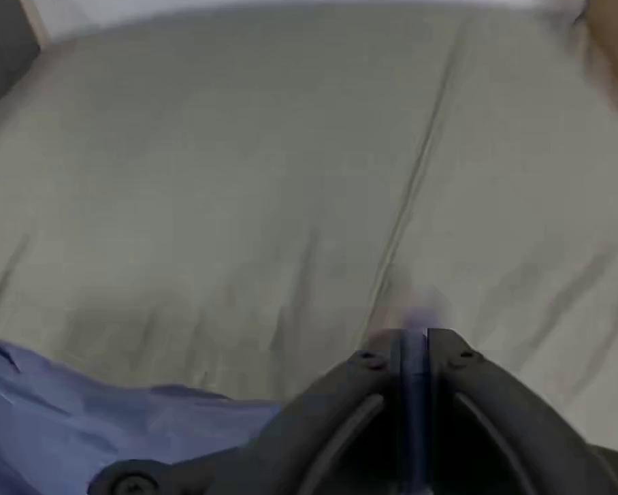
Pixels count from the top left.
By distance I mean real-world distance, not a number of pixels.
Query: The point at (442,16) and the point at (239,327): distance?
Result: 65.9 centimetres.
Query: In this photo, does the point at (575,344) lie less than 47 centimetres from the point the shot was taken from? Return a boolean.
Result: True
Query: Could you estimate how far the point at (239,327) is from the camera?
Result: 37.4 centimetres.
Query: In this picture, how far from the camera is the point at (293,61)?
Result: 59.5 centimetres.
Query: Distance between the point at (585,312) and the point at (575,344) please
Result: 3.7 centimetres.
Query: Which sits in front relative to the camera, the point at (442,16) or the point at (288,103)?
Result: The point at (288,103).
